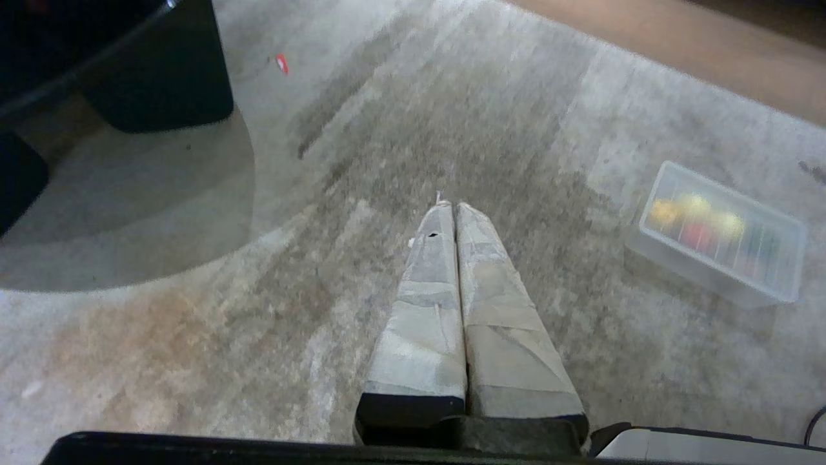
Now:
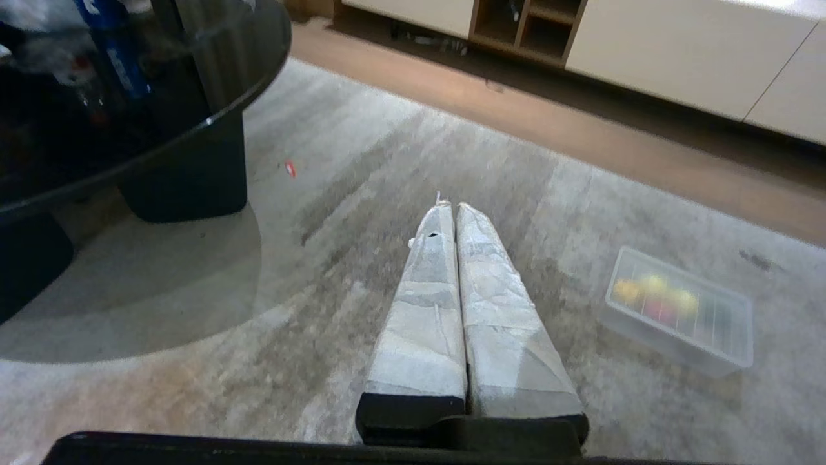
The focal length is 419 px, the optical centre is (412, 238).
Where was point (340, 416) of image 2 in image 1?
[346, 348]
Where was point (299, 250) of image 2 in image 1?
[296, 164]
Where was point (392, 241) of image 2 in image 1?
[400, 153]
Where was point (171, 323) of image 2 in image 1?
[164, 248]
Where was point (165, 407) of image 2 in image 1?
[167, 338]
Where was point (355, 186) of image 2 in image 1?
[358, 85]
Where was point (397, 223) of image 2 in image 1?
[406, 129]
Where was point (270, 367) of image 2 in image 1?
[272, 296]
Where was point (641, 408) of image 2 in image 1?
[662, 340]
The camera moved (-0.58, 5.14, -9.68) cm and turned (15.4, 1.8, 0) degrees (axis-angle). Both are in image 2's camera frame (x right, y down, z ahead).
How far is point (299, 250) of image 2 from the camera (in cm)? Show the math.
Match in image 1: (296, 164)
Lens distortion: small
Without the rotation = (296, 164) rotated by (-15.4, -1.8, 0) degrees = (283, 277)
Shift in y = 277 - 250 = 27 px
Pixels from centre = 277 - 238 = 39 px
Depth = (focal length * move down - pixels from centre * move ahead) / shift = (419 * 5.14 - 39 * (-9.68)) / 27 = (2153.66 - (-377.52)) / 27 = 2531.18 / 27 = 93.7 cm
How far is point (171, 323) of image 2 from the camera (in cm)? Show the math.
Match in image 1: (164, 248)
Lens distortion: small
Without the rotation = (164, 248) rotated by (-15.4, -1.8, 0) degrees = (134, 366)
Shift in y = 366 - 323 = 43 px
Pixels from centre = 366 - 238 = 128 px
Depth = (focal length * move down - pixels from centre * move ahead) / shift = (419 * 5.14 - 128 * (-9.68)) / 43 = (2153.66 - (-1239.04)) / 43 = 3392.7 / 43 = 78.9 cm
